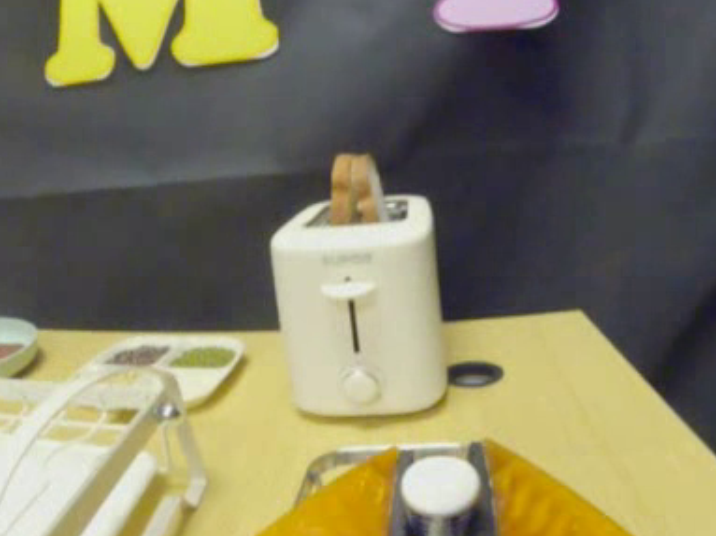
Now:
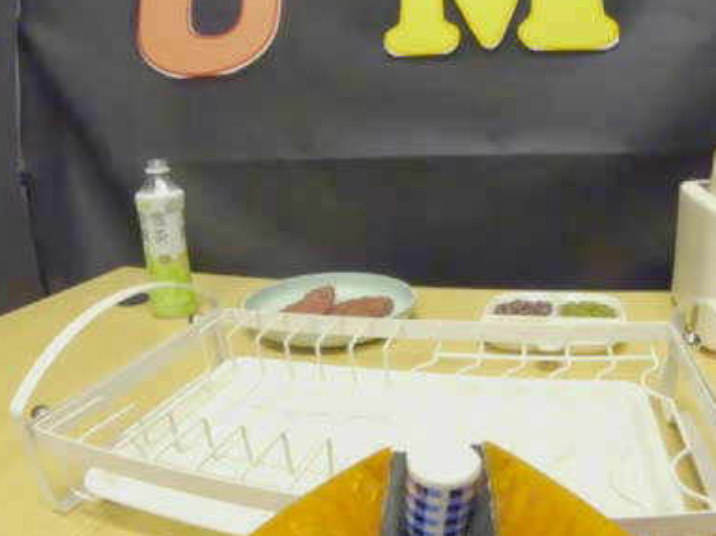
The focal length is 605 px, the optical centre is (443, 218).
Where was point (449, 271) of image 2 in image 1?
[112, 313]
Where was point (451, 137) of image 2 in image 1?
[99, 168]
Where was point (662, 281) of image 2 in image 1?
hidden
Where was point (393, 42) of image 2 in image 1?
[53, 70]
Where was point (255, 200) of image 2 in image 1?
out of view
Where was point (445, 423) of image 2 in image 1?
out of view
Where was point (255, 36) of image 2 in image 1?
out of view
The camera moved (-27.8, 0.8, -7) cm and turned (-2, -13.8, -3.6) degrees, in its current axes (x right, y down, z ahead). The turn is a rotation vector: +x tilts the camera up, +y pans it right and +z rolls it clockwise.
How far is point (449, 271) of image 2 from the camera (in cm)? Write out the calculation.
Same point in image 1: (112, 313)
Lens distortion: too large to triangulate
Depth by eye ≈ 88.2 cm
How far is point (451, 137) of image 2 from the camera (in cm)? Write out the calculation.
Same point in image 1: (99, 168)
Lens distortion: too large to triangulate
Depth by eye ≈ 85.3 cm
